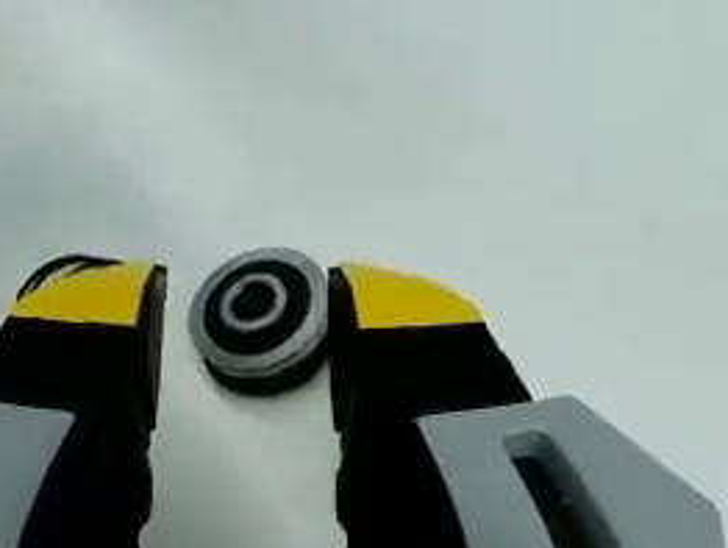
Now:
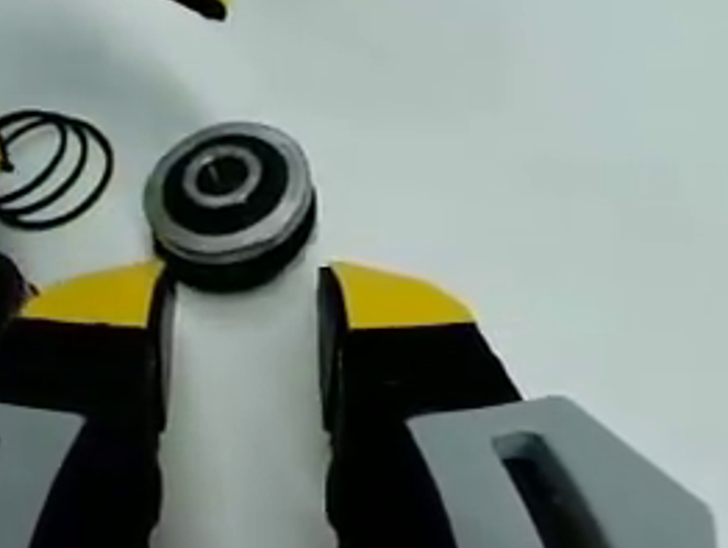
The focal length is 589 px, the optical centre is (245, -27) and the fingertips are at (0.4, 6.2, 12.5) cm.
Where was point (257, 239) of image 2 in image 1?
[288, 353]
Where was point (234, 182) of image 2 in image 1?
[265, 306]
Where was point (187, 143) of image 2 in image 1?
[219, 273]
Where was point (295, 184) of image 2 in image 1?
[317, 297]
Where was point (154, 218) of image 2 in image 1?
[197, 339]
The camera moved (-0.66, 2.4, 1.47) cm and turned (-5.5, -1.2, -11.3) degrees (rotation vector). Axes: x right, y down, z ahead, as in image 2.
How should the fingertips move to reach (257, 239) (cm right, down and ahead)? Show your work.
Match in image 1: (288, 353)
Lens distortion: too large to triangulate
Estimated depth: about 12.3 cm
Right of the camera: about 0.3 cm
Down from the camera: about 6.0 cm
From the fingertips = (right, down, depth) - fingertips = (0.3, 6.0, 12.3) - (0.4, 6.2, 12.5) = (-0.1, -0.2, -0.2) cm
Would closing now pinch that exact spot? yes
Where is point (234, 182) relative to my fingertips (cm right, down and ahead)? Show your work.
Match in image 1: (265, 306)
Lens distortion: too large to triangulate
Estimated depth: about 13.6 cm
Right of the camera: about -0.3 cm
Down from the camera: about 5.0 cm
From the fingertips = (right, down, depth) - fingertips = (-0.3, 5.0, 13.6) - (0.4, 6.2, 12.5) = (-0.7, -1.2, 1.1) cm
Would closing now pinch that exact spot? maybe
